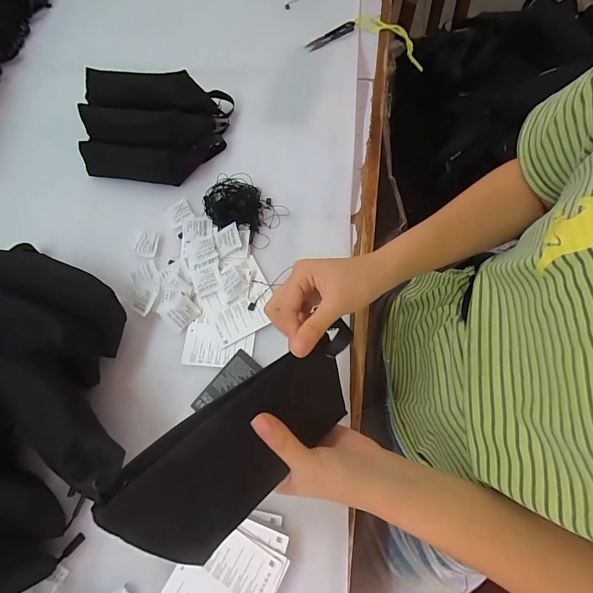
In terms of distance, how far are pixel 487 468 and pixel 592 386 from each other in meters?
0.112

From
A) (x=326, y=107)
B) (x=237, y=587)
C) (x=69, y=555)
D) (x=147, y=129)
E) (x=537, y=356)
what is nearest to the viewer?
(x=537, y=356)

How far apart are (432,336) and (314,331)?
166mm

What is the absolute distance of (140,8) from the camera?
66.2 cm

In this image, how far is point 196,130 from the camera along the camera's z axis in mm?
489

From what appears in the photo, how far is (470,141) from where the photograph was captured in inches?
28.57

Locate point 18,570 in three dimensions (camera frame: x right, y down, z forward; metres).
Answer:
(-0.274, 0.271, 0.325)

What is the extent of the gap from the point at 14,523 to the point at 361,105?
0.695m

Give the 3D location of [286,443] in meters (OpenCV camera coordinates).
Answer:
(-0.007, 0.109, 0.245)

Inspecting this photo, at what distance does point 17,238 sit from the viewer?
1.798 ft

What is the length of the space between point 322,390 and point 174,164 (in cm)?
39.8

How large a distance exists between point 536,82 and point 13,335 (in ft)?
3.265

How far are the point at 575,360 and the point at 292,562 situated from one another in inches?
12.34

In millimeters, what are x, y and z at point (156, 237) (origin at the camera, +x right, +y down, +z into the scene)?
(-200, -84, 470)

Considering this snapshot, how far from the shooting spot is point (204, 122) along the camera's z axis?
1.642ft

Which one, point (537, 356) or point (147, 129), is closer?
point (537, 356)

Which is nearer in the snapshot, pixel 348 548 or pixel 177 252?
pixel 348 548

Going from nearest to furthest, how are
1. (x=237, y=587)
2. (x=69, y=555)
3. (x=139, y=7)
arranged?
(x=237, y=587), (x=69, y=555), (x=139, y=7)

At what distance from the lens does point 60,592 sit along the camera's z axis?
1.095 feet

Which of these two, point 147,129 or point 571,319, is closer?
point 571,319

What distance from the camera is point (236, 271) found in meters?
0.434

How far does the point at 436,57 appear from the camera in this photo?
0.759m

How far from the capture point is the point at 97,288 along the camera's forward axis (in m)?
0.397
